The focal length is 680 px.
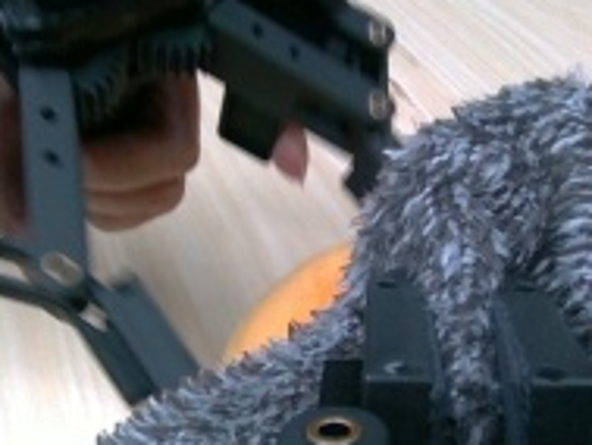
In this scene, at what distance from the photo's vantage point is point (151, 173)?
199mm

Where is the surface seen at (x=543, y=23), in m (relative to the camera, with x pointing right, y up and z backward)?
(0.171, 0.137, -0.462)

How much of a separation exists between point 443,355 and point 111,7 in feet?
0.370

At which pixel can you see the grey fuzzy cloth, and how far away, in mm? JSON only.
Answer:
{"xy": [502, 192], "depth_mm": 95}

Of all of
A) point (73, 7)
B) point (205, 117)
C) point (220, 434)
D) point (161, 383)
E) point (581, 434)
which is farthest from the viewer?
point (205, 117)

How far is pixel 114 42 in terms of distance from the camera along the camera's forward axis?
162mm

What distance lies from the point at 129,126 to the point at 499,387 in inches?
5.48

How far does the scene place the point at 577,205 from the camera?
0.306 feet

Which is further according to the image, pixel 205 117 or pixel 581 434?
pixel 205 117

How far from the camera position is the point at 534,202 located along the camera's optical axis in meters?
0.095

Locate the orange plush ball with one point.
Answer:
(299, 299)

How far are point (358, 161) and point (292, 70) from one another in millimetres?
26

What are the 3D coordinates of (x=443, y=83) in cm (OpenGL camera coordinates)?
(9.0, 8.5, -41.4)

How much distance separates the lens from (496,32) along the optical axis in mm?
456

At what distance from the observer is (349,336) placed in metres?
0.094

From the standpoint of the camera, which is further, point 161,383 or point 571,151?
point 161,383

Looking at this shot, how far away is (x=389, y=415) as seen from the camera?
0.070 m

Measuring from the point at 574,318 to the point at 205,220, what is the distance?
261mm

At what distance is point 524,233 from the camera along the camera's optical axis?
9.4cm
